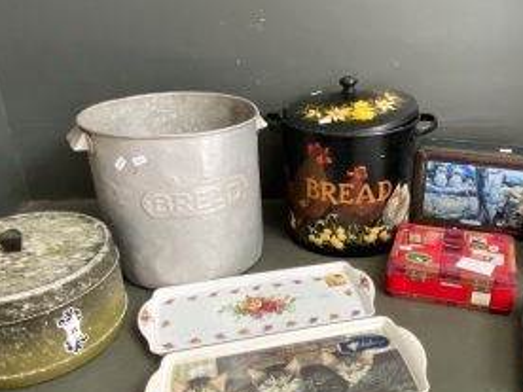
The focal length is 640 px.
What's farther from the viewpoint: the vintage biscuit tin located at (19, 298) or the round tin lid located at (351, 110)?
the round tin lid
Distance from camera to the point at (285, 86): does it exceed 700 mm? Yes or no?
yes
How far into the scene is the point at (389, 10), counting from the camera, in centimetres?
around 116.2 cm
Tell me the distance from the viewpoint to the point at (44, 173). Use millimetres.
around 1304 mm
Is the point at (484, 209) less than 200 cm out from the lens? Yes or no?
yes
